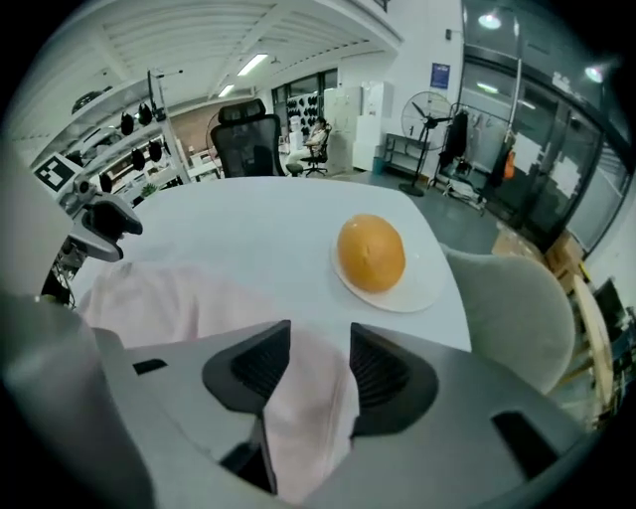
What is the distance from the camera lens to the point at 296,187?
351 mm

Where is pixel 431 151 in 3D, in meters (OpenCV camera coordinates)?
(1.888, -1.682, 1.894)

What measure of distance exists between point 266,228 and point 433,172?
10.110 ft

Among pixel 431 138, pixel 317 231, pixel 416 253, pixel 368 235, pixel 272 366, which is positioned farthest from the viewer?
pixel 431 138

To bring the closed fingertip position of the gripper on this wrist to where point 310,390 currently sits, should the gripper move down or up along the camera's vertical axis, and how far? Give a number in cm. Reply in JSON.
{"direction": "down", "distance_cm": 6.2}

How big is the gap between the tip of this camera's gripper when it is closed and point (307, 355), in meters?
0.041

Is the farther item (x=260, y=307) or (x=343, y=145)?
(x=343, y=145)

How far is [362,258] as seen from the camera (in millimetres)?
131

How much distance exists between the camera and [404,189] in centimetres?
203.0

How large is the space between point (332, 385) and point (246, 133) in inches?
53.12

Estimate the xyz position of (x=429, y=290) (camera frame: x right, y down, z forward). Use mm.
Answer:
(128, 46, 149)

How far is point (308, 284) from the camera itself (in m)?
0.168

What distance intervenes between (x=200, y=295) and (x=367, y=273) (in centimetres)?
20.0

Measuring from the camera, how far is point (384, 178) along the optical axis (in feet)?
7.799

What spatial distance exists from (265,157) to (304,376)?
1255 mm

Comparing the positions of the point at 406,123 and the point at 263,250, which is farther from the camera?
the point at 406,123

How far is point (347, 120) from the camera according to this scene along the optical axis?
7.676 ft

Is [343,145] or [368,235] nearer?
[368,235]

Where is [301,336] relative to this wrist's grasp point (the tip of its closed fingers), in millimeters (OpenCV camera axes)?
(-10, 27, 23)

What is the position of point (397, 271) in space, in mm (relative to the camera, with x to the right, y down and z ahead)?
(71, 19, 126)

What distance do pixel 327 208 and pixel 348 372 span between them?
25.3 cm

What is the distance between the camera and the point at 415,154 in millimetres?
2078

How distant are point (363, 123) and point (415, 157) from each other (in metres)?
1.114

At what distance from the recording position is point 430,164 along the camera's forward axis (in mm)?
2034

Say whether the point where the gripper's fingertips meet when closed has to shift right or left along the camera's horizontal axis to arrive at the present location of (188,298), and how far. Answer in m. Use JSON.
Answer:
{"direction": "left", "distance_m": 0.164}

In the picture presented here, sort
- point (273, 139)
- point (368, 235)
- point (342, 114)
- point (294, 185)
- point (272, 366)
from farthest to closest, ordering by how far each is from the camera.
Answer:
point (342, 114), point (273, 139), point (294, 185), point (368, 235), point (272, 366)

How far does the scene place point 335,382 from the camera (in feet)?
0.332
